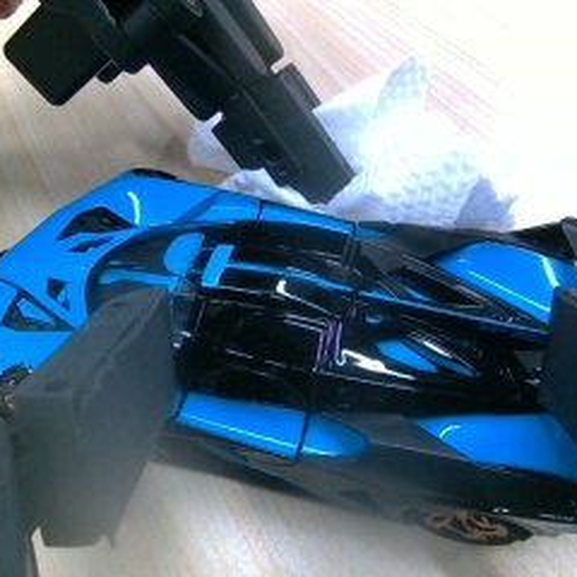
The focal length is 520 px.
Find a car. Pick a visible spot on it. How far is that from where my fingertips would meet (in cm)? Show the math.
Where the fingertips would meet: at (352, 318), depth ≈ 11.2 cm
Car: at (359, 328), depth ≈ 10.1 cm
Forward = object depth - fingertip depth = 10.1 - 11.2 = -1.1 cm
Right of the fingertips ≈ 0.0 cm
Down from the fingertips ≈ 0.1 cm
Distance = √(forward² + right² + down²) = √((-1.1)² + 0.0² + 0.1²) = 1.1 cm
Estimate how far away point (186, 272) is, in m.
0.12
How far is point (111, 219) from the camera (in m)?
0.13
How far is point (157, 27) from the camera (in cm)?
10.7
